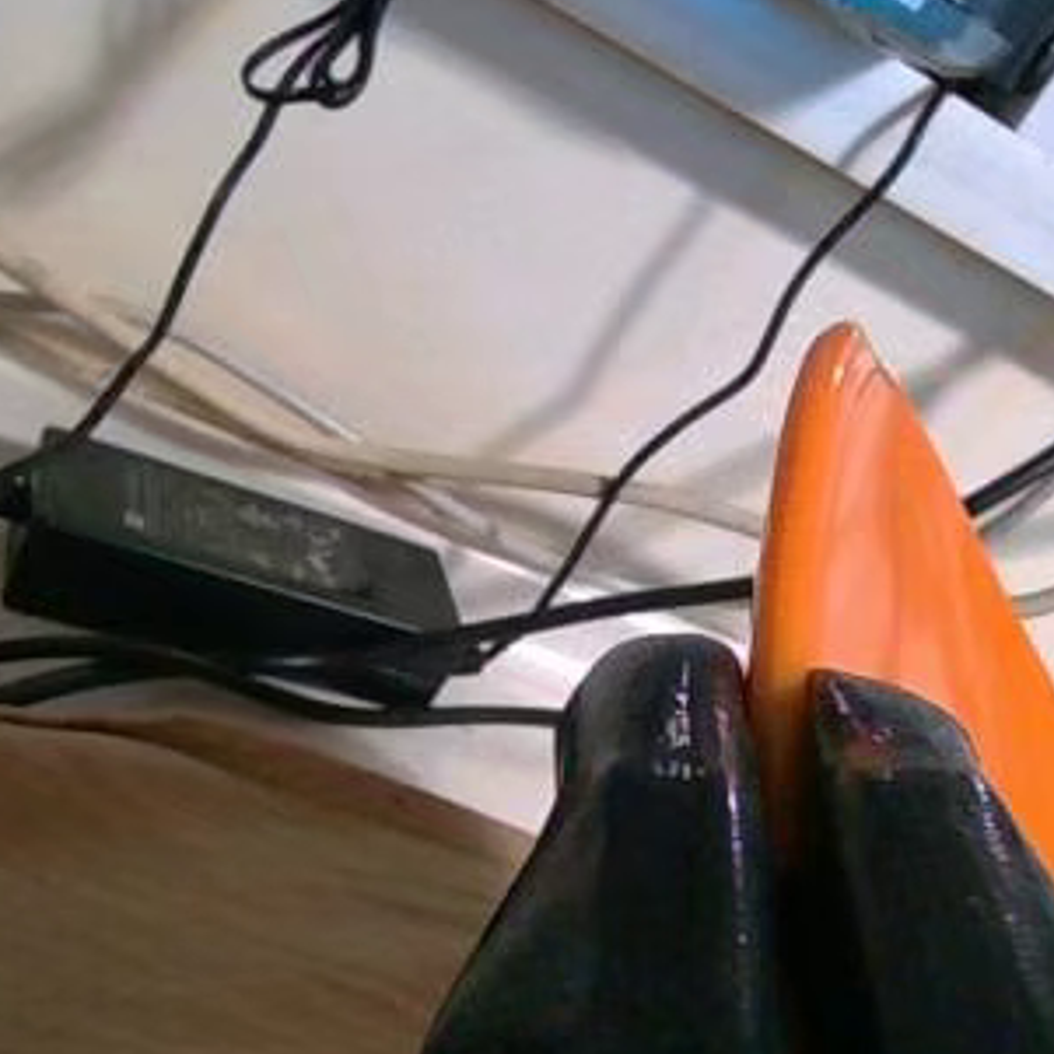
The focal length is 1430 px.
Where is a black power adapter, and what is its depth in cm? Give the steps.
Location: (148, 551)
Endpoints: (16, 516), (451, 626)
Size in the image = sqrt((451 - 16)^2 + (626 - 516)^2) = 449 px
Physical size ≈ 13.1 cm
Distance from the camera = focal length * physical size / size in the image = 1430 * 13.1 / 449 = 41.7 cm
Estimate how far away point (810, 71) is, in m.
0.414
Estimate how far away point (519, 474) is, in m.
0.457
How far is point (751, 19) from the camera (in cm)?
40.4
